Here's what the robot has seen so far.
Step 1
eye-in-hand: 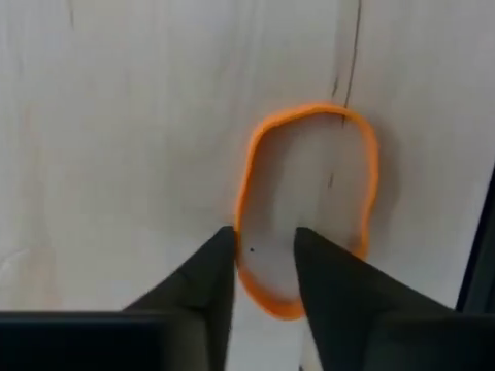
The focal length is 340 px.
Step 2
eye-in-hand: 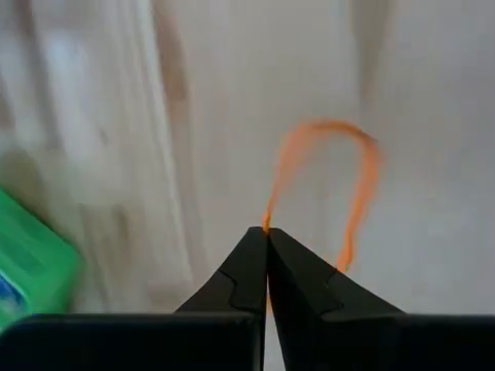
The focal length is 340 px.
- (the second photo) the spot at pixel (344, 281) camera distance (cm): 7
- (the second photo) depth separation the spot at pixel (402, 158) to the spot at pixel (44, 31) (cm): 5
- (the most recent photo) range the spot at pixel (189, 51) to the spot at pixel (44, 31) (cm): 10
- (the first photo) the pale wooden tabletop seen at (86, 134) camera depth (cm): 10
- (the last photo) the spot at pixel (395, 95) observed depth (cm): 15
